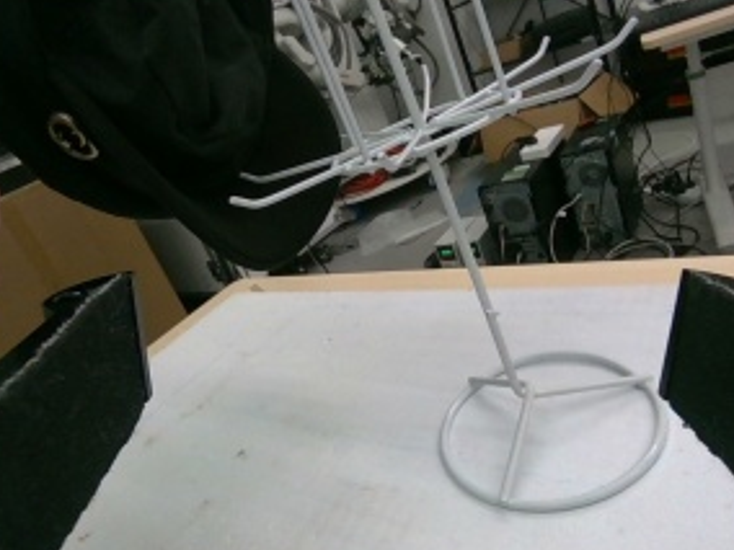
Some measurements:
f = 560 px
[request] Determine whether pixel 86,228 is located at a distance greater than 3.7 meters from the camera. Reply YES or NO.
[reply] NO
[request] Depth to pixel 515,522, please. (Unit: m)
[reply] 0.31 meters
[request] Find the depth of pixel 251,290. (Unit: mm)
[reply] 791 millimeters
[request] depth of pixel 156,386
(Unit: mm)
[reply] 631 millimeters
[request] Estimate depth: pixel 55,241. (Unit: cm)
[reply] 194 centimeters
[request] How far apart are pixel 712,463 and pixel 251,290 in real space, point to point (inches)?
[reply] 24 inches
